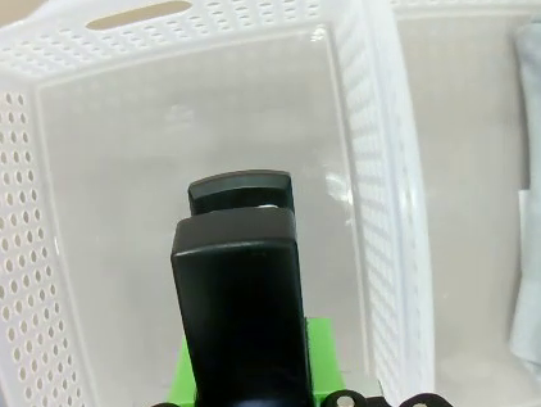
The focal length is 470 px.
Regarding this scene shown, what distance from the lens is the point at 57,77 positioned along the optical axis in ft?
0.847

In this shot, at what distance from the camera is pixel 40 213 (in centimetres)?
25.7

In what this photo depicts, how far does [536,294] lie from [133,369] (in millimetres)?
258

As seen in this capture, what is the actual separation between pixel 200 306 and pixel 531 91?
0.241 metres

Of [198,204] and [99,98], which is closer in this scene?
[198,204]

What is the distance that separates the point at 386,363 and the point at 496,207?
0.371 feet

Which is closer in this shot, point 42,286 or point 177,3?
point 177,3

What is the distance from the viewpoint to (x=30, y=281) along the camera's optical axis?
0.791 ft

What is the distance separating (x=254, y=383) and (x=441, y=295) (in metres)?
0.192

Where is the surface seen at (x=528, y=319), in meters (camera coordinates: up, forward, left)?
(-0.069, 0.251, -0.161)

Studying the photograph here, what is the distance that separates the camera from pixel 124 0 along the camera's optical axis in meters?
0.189

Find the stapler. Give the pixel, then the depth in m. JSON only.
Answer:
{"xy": [242, 357], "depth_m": 0.102}

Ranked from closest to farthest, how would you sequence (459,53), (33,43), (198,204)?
(198,204) → (33,43) → (459,53)

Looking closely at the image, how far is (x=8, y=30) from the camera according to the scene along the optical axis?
0.616 ft

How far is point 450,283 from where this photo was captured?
0.263 m

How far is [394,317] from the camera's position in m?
0.206

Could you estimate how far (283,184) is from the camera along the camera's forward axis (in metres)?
0.139

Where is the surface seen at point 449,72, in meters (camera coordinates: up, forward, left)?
(0.076, 0.251, -0.105)
